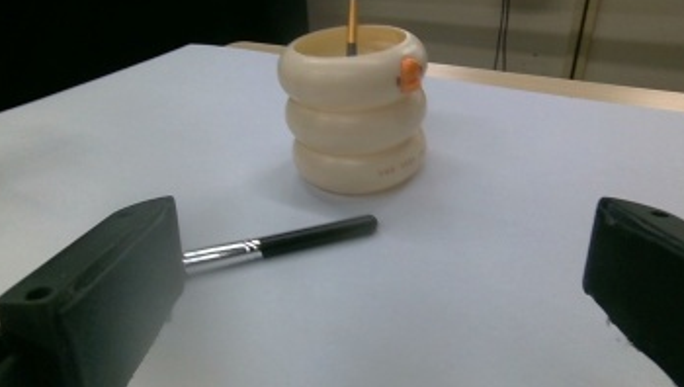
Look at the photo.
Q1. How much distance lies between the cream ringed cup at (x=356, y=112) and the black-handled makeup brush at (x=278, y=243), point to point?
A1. Around 96 millimetres

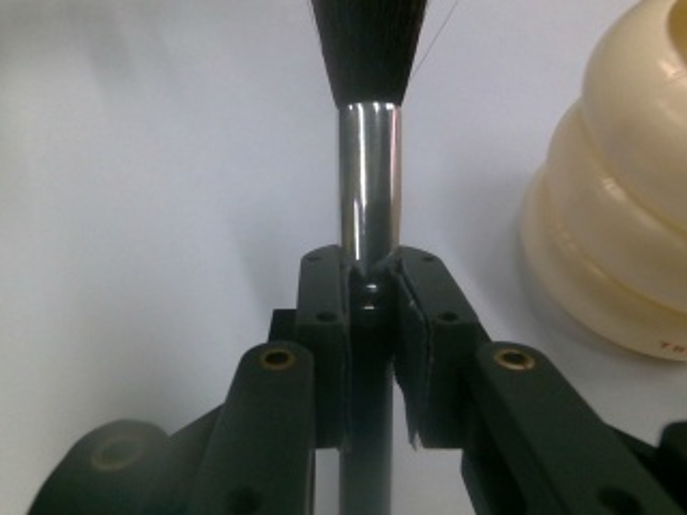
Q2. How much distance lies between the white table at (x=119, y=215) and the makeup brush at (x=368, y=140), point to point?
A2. Around 181 millimetres

